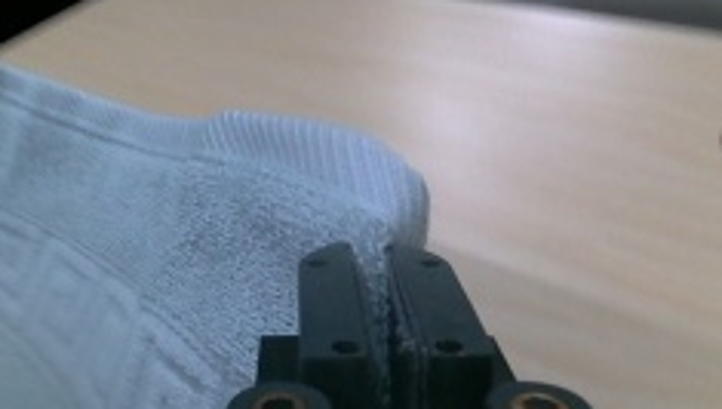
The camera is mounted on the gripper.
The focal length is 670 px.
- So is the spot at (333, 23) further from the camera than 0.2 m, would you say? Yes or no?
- yes
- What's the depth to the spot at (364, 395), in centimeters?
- roughly 7.5 cm
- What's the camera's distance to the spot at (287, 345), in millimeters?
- roughly 87 mm
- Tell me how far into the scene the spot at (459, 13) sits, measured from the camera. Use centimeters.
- roughly 45.5 cm
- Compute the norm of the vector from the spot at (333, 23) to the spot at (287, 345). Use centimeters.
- roughly 41.6 cm
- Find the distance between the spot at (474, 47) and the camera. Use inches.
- roughly 16.5 in
